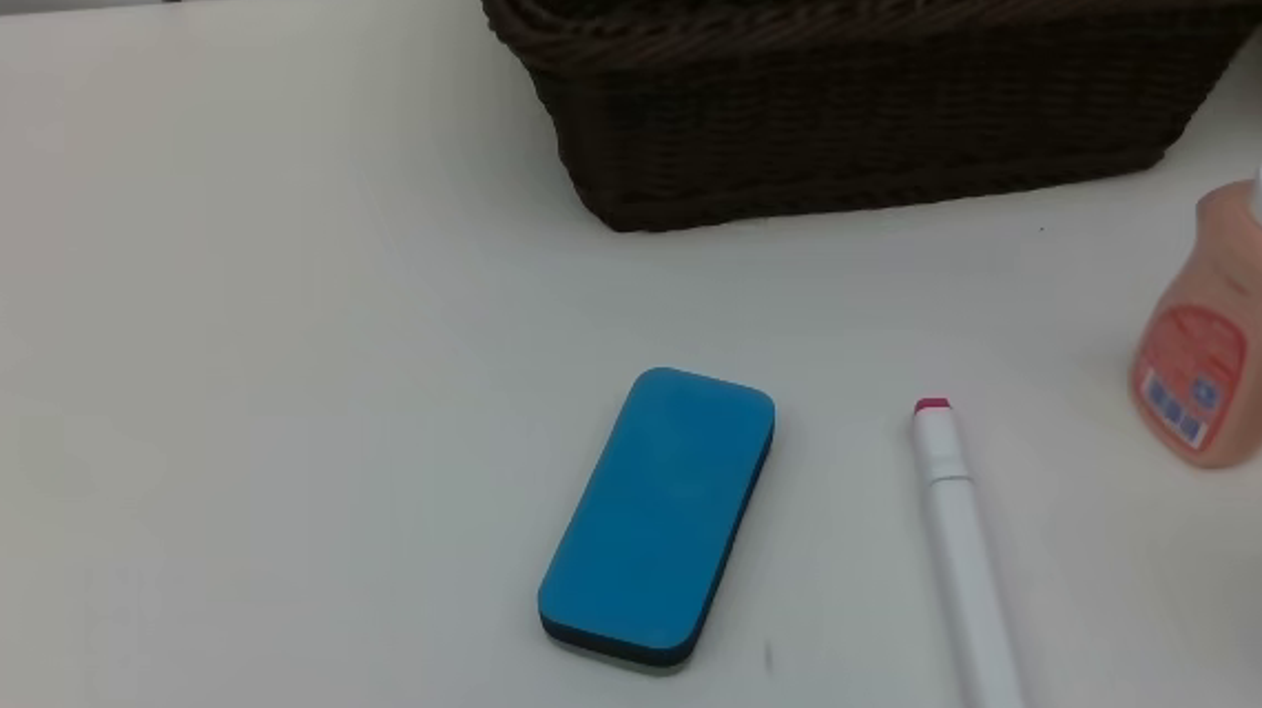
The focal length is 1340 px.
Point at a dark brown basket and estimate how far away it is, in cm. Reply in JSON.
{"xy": [853, 113], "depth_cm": 46.7}
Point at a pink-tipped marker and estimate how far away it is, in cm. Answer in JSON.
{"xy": [979, 609], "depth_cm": 40.4}
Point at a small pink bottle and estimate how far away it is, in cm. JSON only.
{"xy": [1234, 317], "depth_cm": 39.1}
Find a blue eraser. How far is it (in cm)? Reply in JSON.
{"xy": [658, 516], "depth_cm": 41.5}
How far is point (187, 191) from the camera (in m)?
0.530
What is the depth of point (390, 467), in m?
0.440
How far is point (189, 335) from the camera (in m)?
0.479
